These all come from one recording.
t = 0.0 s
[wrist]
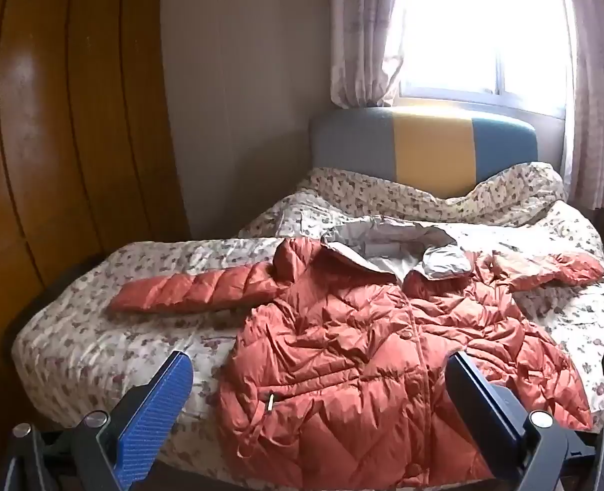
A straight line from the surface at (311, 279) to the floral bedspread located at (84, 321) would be 53.1 centimeters long.
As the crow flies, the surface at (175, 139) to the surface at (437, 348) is 194.6 centimeters.
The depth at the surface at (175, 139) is 180.9 centimeters.
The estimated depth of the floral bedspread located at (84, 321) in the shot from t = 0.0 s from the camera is 56.7 centimeters.
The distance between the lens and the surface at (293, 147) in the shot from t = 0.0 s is 168.0 centimeters.
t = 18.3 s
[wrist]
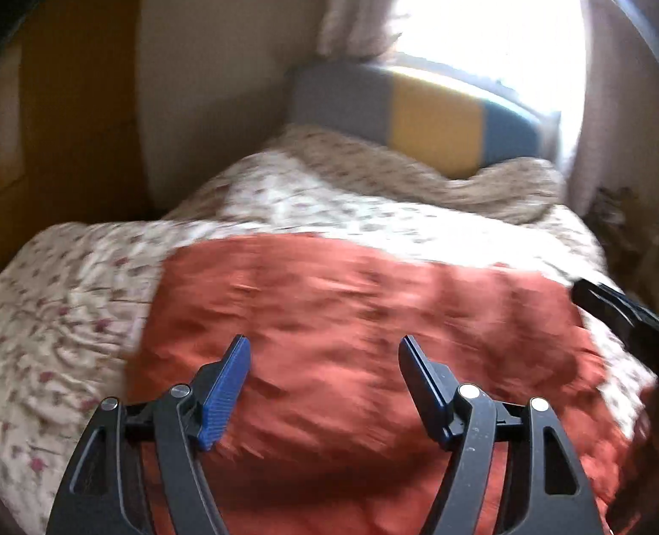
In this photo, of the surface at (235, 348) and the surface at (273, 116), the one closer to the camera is the surface at (235, 348).
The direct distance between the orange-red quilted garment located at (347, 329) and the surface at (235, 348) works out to 8.8 centimeters.
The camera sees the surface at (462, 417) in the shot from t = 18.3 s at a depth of 6.4 centimeters.
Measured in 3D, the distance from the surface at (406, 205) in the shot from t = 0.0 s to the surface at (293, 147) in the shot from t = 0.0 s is 74.7 centimeters.
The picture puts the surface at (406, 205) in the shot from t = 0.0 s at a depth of 126.8 centimeters.
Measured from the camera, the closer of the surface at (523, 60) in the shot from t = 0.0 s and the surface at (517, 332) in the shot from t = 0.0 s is the surface at (517, 332) in the shot from t = 0.0 s.
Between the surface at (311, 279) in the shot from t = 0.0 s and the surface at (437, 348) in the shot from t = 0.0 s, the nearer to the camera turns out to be the surface at (437, 348) in the shot from t = 0.0 s.
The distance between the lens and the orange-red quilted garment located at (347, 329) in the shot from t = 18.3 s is 17.2 centimeters.
